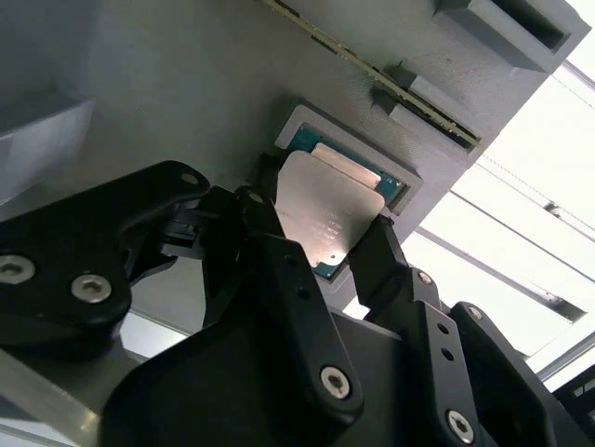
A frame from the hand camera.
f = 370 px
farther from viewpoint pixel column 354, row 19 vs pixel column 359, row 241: pixel column 359, row 241
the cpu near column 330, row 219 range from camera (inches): 6
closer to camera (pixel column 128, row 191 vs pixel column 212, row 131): pixel column 128, row 191
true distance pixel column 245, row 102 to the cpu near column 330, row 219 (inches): 2
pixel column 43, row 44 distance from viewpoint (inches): 5
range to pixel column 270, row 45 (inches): 5
